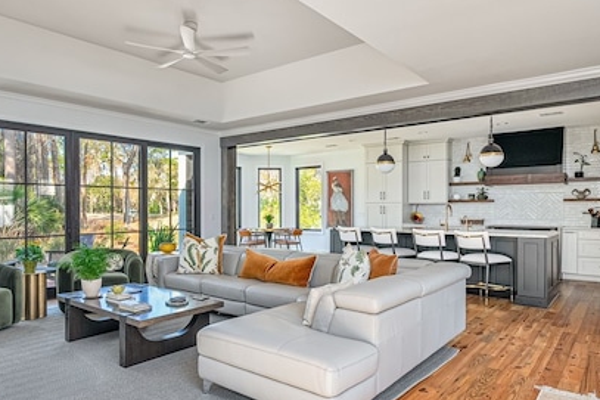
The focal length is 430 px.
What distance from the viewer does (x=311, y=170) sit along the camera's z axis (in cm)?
1143

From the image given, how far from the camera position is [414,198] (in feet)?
31.3

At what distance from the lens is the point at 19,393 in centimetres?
265

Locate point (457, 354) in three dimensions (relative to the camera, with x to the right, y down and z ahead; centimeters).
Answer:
(130, 130, 370)

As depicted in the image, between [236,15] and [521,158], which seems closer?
[236,15]

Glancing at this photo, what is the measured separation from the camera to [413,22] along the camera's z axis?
11.2 feet

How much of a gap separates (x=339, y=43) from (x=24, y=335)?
4661 millimetres

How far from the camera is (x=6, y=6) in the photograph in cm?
406

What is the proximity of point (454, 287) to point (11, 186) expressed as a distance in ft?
16.8

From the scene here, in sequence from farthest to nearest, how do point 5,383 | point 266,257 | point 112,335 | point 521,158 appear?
point 521,158
point 266,257
point 112,335
point 5,383

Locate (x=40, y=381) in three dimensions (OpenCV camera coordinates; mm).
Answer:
(-1814, 1265, 2834)

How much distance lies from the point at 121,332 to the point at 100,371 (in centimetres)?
30

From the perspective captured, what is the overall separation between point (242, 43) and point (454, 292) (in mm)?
3564

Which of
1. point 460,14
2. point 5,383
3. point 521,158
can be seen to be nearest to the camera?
point 5,383

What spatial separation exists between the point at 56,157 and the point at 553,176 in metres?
8.16

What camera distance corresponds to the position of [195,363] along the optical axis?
3.25 metres

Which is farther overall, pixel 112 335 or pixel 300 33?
pixel 300 33

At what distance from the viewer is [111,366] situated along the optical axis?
3.14 m

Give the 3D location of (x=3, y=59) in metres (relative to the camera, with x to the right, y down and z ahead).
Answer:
(-3.16, -1.49, 4.36)

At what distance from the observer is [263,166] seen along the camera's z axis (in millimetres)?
11540

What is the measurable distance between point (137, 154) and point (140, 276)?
229 cm

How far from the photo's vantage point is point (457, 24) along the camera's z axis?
137 inches

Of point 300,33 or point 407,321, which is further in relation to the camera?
point 300,33
